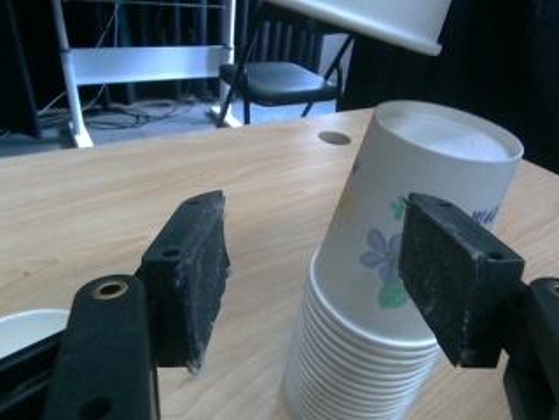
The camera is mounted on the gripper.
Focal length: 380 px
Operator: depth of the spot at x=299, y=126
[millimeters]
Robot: Roughly 584 mm from the viewpoint.
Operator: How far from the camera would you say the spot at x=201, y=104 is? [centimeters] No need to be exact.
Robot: Close to 228 cm.
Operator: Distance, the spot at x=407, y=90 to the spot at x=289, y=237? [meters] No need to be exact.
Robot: Looks like 1.30 m.
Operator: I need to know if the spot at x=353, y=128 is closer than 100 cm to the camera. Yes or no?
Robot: Yes
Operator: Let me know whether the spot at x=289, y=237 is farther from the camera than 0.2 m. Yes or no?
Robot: Yes
